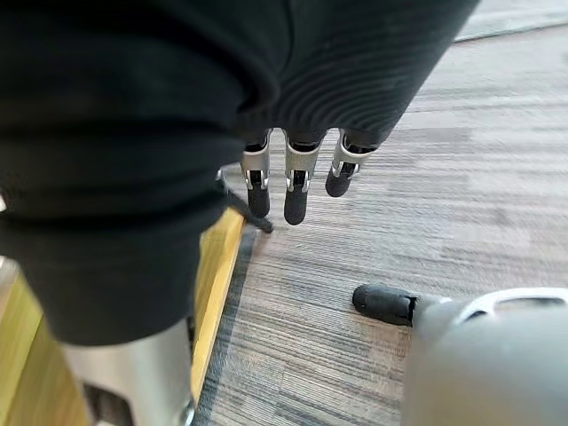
- Could you work out the distance between the surface at <341, 350> and the surface at <463, 35> in mm?
- 750 millimetres
- Does the surface at <290, 24> or the surface at <463, 35> sit farther from the camera?
- the surface at <463, 35>
- depth check: the surface at <341, 350> vs the surface at <502, 374>, which is farther
- the surface at <341, 350>
- I need the actual distance from the surface at <320, 366> to the surface at <290, 24>, not the on-screen one. Answer in mm.
- 587 millimetres
- Is the surface at <248, 302> nearer than 490 millimetres to the camera or not? Return a boolean.
- false
